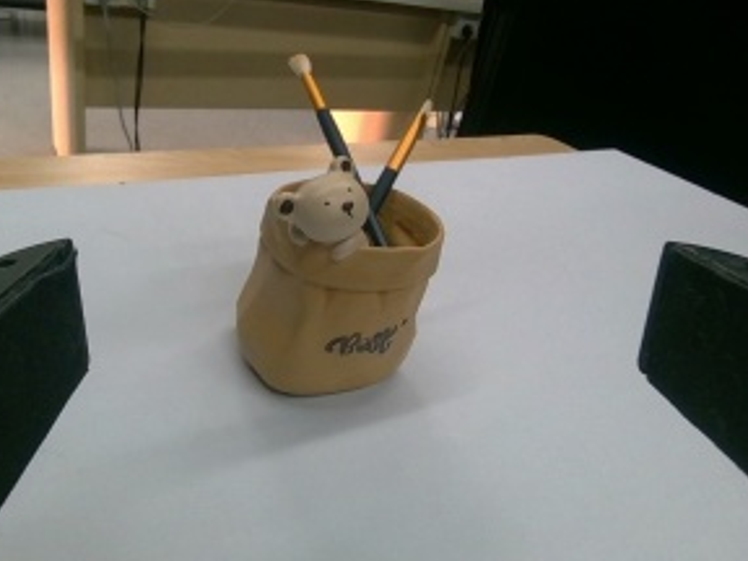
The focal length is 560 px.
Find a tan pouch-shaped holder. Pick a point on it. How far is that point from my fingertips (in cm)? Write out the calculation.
Where the fingertips would meet: at (354, 281), depth ~ 11.2 cm
Tan pouch-shaped holder: at (325, 310), depth ~ 22.3 cm
Ahead = object depth - fingertip depth = 22.3 - 11.2 = 11.1 cm
Right of the fingertips ~ -0.1 cm
Down from the fingertips ~ 1.8 cm
Total distance = sqrt(ahead**2 + right**2 + down**2) = sqrt(11.1**2 + (-0.1)**2 + 1.8**2) = 11.2 cm
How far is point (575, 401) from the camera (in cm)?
27.5
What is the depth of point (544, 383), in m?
0.283
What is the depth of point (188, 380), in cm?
24.4
